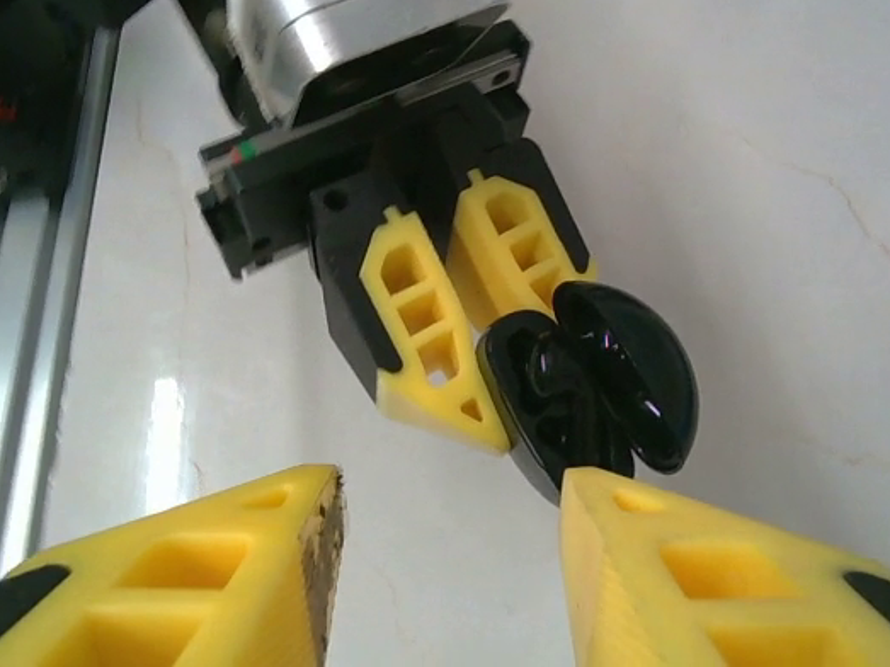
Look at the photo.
the small shiny black earbud distance from fingertips = 68mm
